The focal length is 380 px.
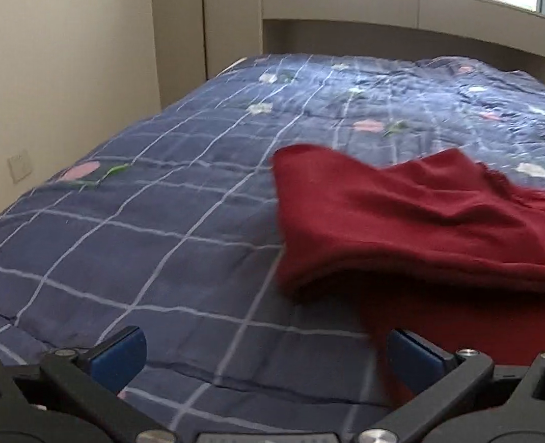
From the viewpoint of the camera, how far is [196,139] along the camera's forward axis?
1.410 ft

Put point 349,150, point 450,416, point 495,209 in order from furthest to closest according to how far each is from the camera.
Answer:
point 349,150, point 495,209, point 450,416

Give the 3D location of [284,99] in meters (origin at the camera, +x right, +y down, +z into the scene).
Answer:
(0.021, -0.200, 0.599)

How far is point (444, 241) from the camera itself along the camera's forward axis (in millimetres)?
197

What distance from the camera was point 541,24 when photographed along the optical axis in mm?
1233

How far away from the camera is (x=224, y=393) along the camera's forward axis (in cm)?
15.5

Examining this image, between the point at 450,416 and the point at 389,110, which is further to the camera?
the point at 389,110

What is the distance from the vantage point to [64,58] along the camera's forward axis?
113.3 centimetres

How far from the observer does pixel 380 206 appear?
0.22 m

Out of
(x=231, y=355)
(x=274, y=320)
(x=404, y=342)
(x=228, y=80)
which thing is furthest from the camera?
(x=228, y=80)

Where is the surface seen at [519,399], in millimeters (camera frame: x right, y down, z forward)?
(55, 38, 64)

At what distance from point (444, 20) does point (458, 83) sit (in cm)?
81.5

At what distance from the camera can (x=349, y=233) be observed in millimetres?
186

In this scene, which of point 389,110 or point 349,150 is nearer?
point 349,150

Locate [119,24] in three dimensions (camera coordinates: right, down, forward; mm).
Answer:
(-659, -867, 1397)

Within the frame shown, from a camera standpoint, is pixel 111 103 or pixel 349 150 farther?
pixel 111 103

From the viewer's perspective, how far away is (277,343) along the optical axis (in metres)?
0.18

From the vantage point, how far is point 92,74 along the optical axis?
4.266 feet

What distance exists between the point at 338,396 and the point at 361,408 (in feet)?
0.04

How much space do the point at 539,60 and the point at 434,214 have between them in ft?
5.95

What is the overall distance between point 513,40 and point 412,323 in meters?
1.77

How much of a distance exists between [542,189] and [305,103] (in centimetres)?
37.1

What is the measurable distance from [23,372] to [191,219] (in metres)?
0.21
